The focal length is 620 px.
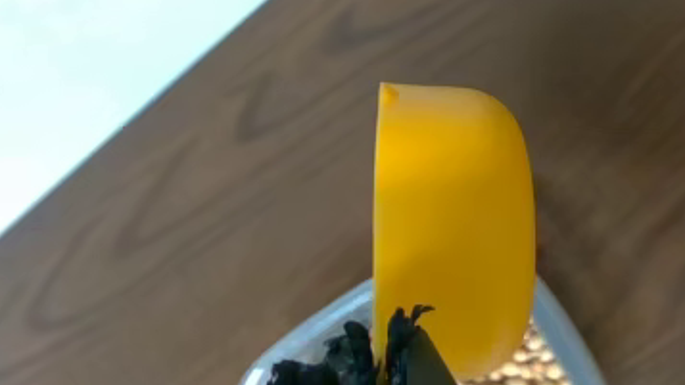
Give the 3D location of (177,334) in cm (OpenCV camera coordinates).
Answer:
(-11.1, 9.6, 43.1)

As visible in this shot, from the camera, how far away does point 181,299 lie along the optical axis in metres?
0.438

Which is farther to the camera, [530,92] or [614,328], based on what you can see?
[530,92]

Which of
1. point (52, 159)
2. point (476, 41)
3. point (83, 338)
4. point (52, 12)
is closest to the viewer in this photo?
point (476, 41)

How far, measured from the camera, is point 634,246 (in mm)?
293

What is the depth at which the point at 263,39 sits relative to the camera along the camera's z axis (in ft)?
1.582

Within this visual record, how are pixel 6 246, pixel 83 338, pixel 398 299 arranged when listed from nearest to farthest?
pixel 398 299 < pixel 83 338 < pixel 6 246

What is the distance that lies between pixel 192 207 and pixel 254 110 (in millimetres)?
85

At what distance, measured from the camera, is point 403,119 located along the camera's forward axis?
124 millimetres

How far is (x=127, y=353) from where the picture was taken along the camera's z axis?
1.473ft

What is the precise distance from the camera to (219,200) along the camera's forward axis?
0.450 metres

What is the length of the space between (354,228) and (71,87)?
259 millimetres

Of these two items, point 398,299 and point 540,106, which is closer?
point 398,299

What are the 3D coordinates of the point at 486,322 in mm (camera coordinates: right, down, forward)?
(27, 24, 115)

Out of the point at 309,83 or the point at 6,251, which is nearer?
the point at 309,83

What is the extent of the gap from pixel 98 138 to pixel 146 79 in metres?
0.073

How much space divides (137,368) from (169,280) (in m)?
0.063

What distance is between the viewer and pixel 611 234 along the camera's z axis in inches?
11.83

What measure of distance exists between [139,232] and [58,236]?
0.324ft

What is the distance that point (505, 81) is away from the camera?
36.0cm

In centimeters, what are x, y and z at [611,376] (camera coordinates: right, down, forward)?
(12.3, 8.4, 28.3)

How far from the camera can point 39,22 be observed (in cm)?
42.8

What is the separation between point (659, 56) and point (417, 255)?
0.878 ft
